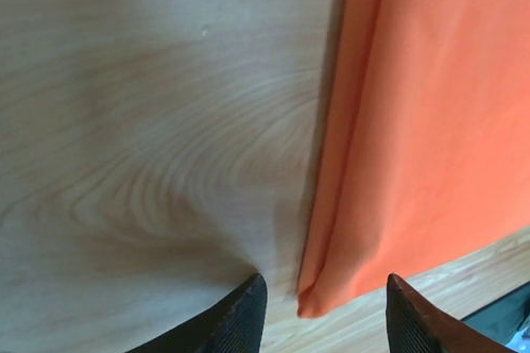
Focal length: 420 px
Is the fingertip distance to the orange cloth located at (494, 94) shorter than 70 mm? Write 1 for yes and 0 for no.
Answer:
0
